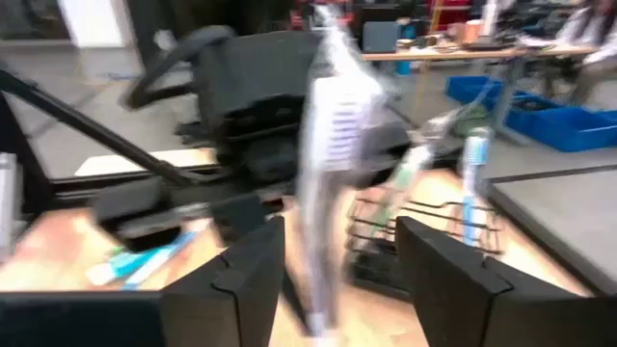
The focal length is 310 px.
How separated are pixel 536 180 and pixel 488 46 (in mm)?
1010

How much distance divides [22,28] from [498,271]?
18.821 ft

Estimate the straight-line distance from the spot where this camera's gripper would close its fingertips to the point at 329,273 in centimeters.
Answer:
5.2

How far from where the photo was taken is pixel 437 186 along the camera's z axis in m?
0.564

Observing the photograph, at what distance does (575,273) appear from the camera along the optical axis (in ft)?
1.261

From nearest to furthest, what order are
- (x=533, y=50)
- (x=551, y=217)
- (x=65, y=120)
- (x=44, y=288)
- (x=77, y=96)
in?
(x=44, y=288)
(x=65, y=120)
(x=551, y=217)
(x=533, y=50)
(x=77, y=96)

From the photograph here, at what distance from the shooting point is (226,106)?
134 millimetres

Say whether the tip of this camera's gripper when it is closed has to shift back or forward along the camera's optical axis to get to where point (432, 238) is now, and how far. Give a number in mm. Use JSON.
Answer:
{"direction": "back", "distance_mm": 25}

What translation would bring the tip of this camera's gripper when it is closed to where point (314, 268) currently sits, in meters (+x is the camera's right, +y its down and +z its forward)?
(-0.008, 0.027, 0.041)

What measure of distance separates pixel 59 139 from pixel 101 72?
150.4 cm

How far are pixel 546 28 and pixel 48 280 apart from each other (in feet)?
13.288

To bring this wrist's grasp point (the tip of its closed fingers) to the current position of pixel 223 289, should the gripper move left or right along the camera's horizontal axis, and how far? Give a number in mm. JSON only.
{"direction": "left", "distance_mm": 27}

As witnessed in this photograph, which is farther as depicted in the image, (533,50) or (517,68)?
(517,68)

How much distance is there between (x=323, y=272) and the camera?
0.493ft

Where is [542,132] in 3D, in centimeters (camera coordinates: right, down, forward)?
(193.1, -35.0, 254.7)

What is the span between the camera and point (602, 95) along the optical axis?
10.522 feet

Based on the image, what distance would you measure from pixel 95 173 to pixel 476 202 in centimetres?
63.9

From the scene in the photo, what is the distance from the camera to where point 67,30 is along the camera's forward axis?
4.050 meters

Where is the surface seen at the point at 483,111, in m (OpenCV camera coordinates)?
(1.564, -0.570, 2.772)

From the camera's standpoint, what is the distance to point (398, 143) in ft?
0.597

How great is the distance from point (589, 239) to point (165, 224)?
2171 mm

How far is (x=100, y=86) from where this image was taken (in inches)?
141.23

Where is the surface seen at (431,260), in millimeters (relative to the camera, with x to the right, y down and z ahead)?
(32, 22, 80)

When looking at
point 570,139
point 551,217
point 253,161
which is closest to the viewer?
point 253,161

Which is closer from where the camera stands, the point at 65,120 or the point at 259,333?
the point at 259,333

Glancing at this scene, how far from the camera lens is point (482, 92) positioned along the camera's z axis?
2.895 metres

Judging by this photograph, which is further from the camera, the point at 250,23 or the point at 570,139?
the point at 570,139
